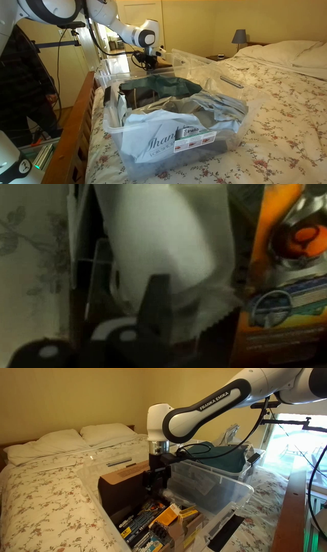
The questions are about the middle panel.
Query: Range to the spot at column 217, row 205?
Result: 16.9 centimeters, roughly.
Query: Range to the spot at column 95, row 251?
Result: 19.0 centimeters, roughly.
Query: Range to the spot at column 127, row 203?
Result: 16.2 centimeters, roughly.
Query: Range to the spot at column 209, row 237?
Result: 16.9 centimeters, roughly.
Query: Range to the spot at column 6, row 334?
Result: 31.1 centimeters, roughly.
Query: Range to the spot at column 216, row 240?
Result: 17.1 centimeters, roughly.
